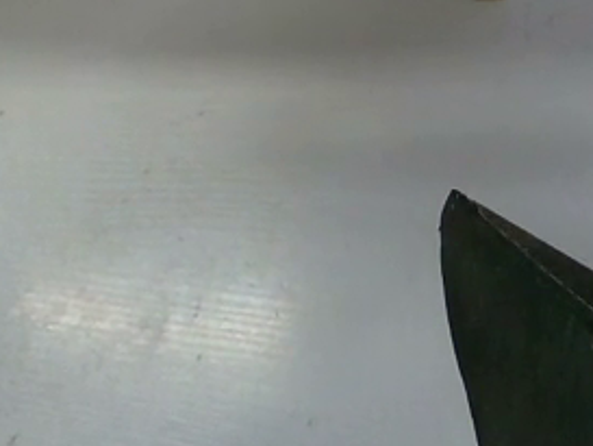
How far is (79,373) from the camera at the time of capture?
416mm

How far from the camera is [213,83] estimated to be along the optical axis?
0.446 m

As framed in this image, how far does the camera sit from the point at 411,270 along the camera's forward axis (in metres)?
0.393

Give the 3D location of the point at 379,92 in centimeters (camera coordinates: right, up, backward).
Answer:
(4.0, 6.5, -42.2)

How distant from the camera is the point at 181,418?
1.306ft

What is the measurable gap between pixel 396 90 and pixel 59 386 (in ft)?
0.716

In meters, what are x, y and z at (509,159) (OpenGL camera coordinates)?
(0.096, 0.029, -0.397)

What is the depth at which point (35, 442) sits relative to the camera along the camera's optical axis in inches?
16.18

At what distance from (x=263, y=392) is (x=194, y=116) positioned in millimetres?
145

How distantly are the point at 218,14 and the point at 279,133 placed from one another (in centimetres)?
8.3

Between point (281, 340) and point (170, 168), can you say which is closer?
point (281, 340)

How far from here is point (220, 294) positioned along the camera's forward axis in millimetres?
411

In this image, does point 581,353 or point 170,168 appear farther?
point 170,168

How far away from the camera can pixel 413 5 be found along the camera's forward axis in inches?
16.96

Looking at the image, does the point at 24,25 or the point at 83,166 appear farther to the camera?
the point at 24,25

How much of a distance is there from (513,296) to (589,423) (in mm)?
24

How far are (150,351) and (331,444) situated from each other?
0.313 ft

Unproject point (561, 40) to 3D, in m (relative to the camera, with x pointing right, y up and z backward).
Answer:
(0.125, 0.087, -0.408)

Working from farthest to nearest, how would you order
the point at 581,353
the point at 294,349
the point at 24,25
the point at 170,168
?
1. the point at 24,25
2. the point at 170,168
3. the point at 294,349
4. the point at 581,353

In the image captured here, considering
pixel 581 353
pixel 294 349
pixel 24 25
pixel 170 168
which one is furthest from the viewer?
pixel 24 25

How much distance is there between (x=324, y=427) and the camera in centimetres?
38.3

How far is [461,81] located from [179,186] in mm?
149

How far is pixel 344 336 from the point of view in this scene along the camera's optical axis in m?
0.392
